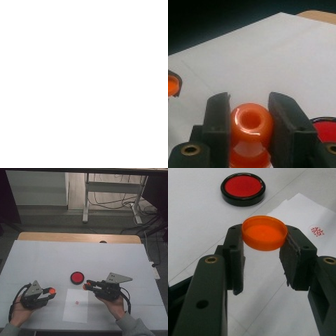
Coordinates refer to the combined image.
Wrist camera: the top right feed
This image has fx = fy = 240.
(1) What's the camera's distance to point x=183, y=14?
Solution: ~30.8 inches
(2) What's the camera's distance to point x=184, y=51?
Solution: ~20.2 inches
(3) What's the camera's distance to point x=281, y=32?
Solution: ~20.2 inches
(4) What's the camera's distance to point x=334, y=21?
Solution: ~22.1 inches
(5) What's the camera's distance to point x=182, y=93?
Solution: ~14.5 inches
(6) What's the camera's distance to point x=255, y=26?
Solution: ~22.4 inches
